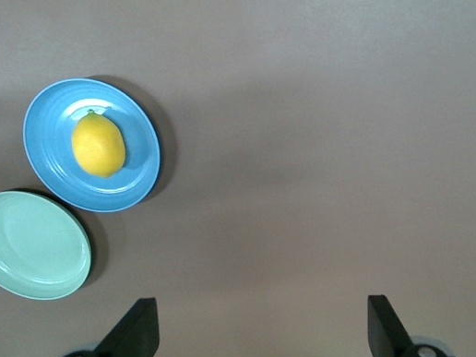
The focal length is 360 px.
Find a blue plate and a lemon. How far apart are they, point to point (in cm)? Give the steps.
Blue plate: pixel (48, 119), depth ≈ 50.6 cm
Lemon: pixel (98, 145), depth ≈ 46.4 cm
Offset in the image plane ≈ 10.3 cm
Depth offset = 50.6 − 46.4 = 4.2 cm
Straight-line distance = √(offset in the image plane² + depth offset²) = √(10.3² + 4.2²) = 11.1 cm
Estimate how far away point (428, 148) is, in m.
0.50
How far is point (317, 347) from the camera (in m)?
0.63
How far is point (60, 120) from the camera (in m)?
0.51
